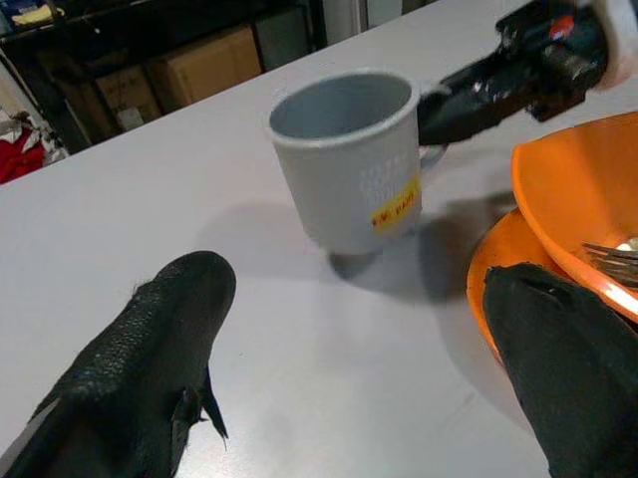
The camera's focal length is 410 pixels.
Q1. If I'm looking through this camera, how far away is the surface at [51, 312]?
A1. Approximately 28.8 cm.

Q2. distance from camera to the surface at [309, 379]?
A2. Approximately 21.8 cm.

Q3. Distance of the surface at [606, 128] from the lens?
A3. Approximately 24.5 cm.

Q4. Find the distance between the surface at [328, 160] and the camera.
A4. Approximately 19.7 cm.

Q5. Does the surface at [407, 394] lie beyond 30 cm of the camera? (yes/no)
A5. No.

